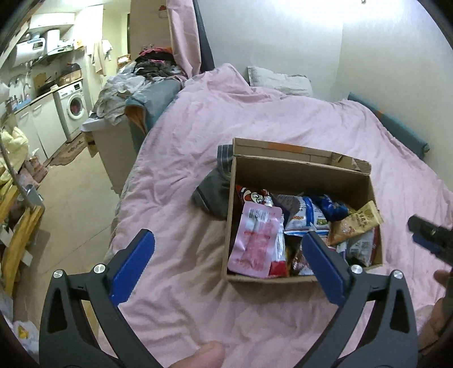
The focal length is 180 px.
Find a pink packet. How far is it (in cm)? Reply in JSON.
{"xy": [250, 257], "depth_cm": 22.6}
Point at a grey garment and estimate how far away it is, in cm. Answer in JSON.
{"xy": [211, 196], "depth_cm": 36.5}
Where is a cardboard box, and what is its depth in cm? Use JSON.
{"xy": [277, 168], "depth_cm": 28.6}
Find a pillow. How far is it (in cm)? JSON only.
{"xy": [296, 85], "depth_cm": 132.3}
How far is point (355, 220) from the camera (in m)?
0.25
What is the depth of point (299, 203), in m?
0.27
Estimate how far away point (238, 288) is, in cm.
24.7
